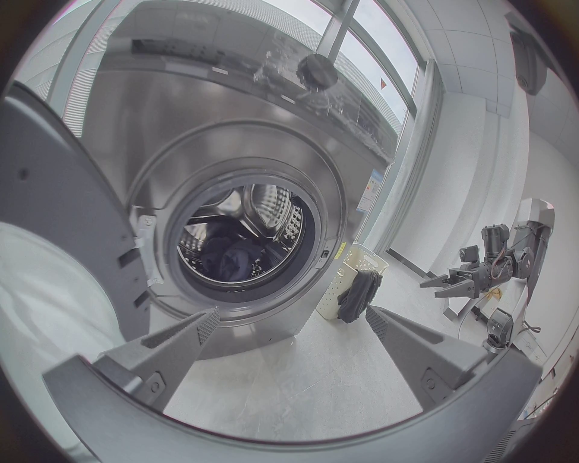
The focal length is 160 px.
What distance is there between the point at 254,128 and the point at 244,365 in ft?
2.25

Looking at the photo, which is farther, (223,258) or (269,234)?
(269,234)

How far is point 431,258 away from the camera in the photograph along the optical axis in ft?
5.49

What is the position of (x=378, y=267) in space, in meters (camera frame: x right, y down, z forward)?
(0.545, 0.222, 0.865)

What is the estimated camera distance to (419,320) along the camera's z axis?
2.999ft

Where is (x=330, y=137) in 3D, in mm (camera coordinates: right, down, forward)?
(69, -158, 235)

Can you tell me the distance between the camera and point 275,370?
45.8 cm

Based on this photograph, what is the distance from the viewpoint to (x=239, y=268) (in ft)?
1.38

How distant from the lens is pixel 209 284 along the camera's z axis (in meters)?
0.35

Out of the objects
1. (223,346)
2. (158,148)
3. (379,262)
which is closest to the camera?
(158,148)

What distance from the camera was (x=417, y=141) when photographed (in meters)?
1.30

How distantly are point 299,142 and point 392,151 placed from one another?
0.27 metres

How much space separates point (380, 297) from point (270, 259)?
3.599 feet

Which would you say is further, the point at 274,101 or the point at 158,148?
the point at 274,101

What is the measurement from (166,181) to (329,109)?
0.26 metres

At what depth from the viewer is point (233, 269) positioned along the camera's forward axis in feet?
1.40

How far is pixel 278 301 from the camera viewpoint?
412 millimetres

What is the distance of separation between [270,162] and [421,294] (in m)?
2.00

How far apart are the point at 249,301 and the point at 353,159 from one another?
1.310 feet

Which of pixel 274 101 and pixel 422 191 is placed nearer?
pixel 274 101

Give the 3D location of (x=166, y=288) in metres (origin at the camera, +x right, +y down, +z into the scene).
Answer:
(-0.230, 0.108, 0.237)

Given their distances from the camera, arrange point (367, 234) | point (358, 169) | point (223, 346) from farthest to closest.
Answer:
point (367, 234) → point (223, 346) → point (358, 169)

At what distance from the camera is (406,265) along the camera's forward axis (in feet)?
6.48
